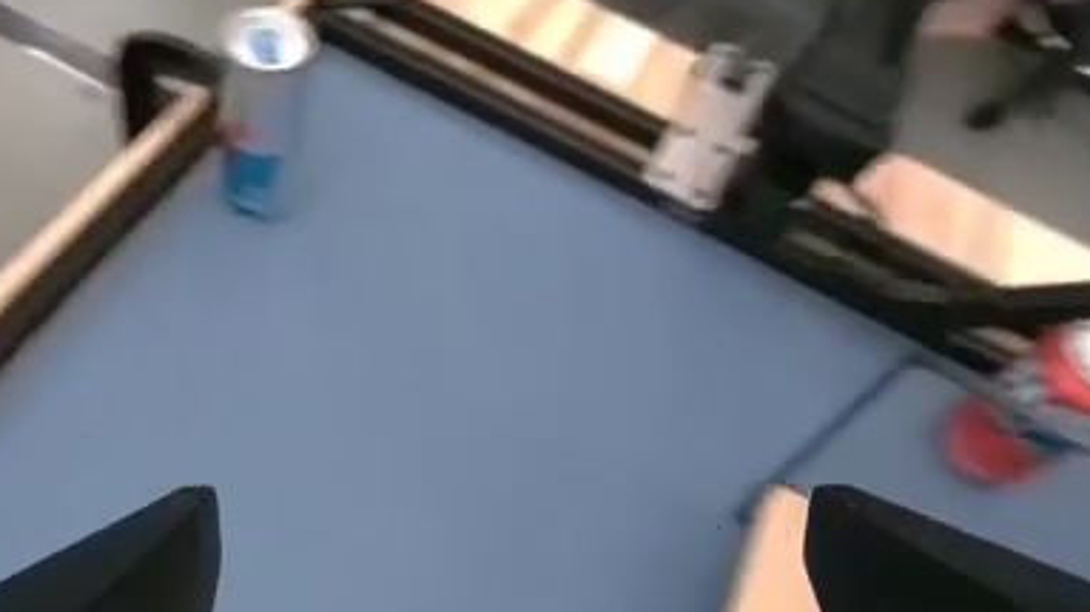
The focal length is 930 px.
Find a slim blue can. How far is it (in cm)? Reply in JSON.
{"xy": [266, 35], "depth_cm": 54.3}
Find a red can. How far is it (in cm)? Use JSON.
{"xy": [1082, 385], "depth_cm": 54.3}
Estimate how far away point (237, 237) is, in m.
0.624
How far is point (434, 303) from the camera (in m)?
0.629
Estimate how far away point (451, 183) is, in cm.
68.9
